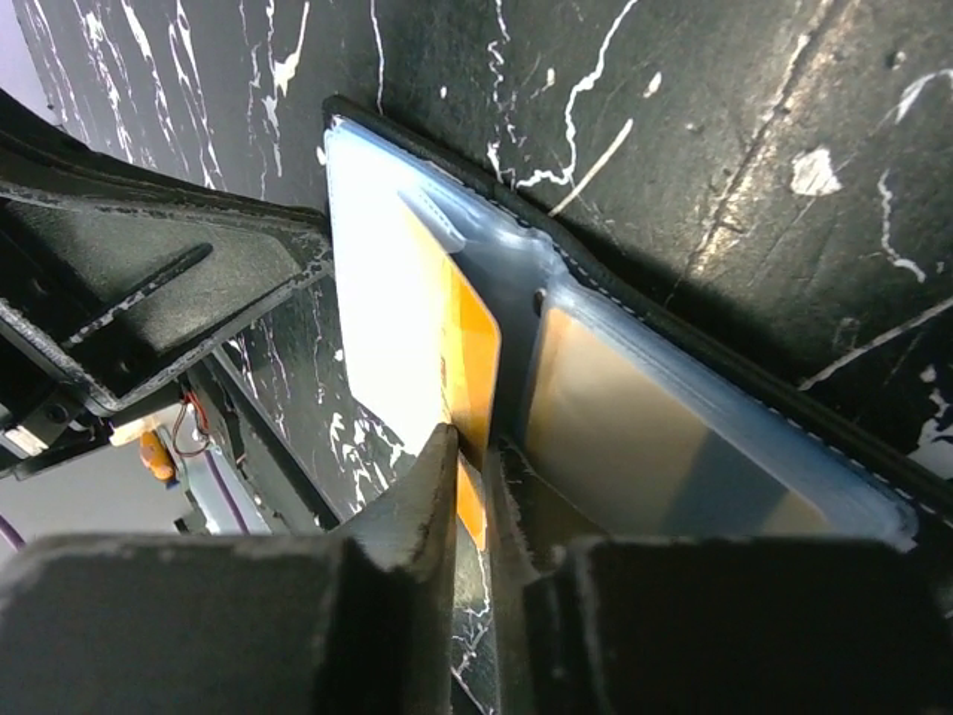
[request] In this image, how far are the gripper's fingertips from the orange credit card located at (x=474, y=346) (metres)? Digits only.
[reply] 0.038
